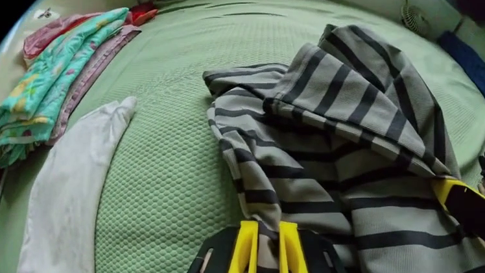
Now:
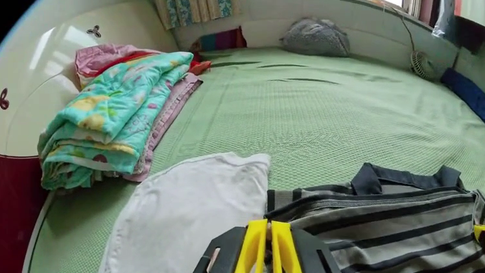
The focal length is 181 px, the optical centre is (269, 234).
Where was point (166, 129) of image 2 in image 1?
[88, 88]
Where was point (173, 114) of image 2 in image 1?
[96, 72]
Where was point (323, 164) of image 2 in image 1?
[193, 94]
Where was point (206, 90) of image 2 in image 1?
[138, 39]
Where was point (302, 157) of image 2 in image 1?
[174, 92]
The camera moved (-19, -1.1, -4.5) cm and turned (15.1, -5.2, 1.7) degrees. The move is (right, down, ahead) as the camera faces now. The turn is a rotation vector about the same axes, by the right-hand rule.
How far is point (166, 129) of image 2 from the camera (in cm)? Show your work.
In image 1: (88, 88)
Lens distortion: too large to triangulate
Depth by eye ≈ 42.4 cm
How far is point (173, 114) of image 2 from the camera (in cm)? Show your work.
In image 1: (96, 72)
Lens distortion: too large to triangulate
Depth by eye ≈ 42.9 cm
